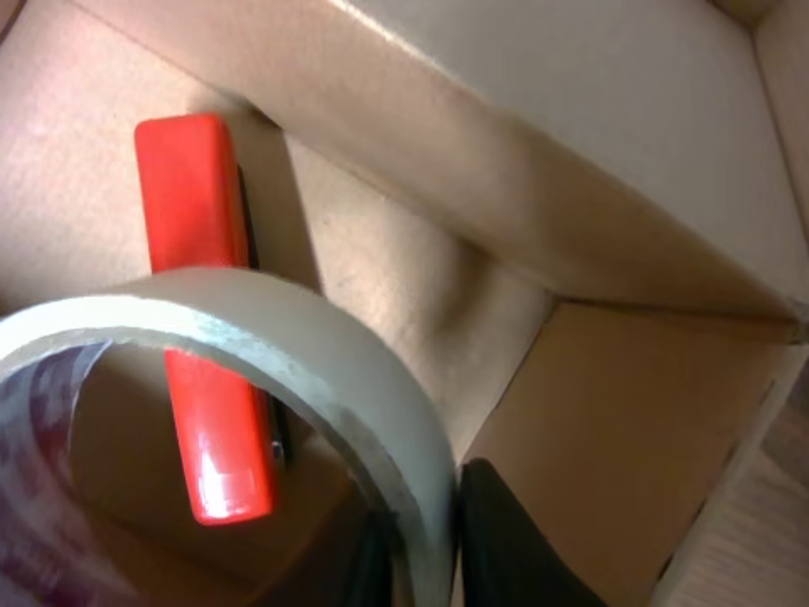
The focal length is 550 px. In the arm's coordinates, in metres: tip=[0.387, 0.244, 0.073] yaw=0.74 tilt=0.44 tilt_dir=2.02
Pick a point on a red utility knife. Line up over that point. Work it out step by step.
Red utility knife: at (189, 177)
Where the gripper would land: (428, 502)
Offset right in the image: about -0.055 m
Offset up in the image: about 0.065 m
Image right, in the arm's axes = (cos(yaw), sin(yaw)) = (cos(0.74), sin(0.74)) = (0.738, 0.674)
Image up, in the arm's axes = (-sin(yaw), cos(yaw)) = (-0.674, 0.738)
Move = offset right * image right + offset up * image up = -0.055 * (0.738, 0.674) + 0.065 * (-0.674, 0.738) = (-0.084, 0.011) m
Target = tip + move = (0.387, 0.244) + (-0.084, 0.011) = (0.303, 0.255) m
Length of the move = sqrt((-0.084)^2 + 0.011^2) = 0.085 m
Already lined up (within 0.02 m)? 0.085 >= 0.02, so no
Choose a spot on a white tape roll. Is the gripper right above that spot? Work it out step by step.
White tape roll: at (230, 314)
Where the gripper would land: (428, 502)
Offset right in the image: about -0.029 m
Offset up in the image: about 0.033 m
Image right, in the arm's axes = (cos(yaw), sin(yaw)) = (cos(0.74), sin(0.74)) = (0.738, 0.674)
Image up, in the arm's axes = (-sin(yaw), cos(yaw)) = (-0.674, 0.738)
Move = offset right * image right + offset up * image up = -0.029 * (0.738, 0.674) + 0.033 * (-0.674, 0.738) = (-0.044, 0.005) m
Target = tip + move = (0.387, 0.244) + (-0.044, 0.005) = (0.343, 0.249) m
Length of the move = sqrt((-0.044)^2 + 0.005^2) = 0.044 m
Lined up (within 0.02 m)? 0.044 >= 0.02, so no
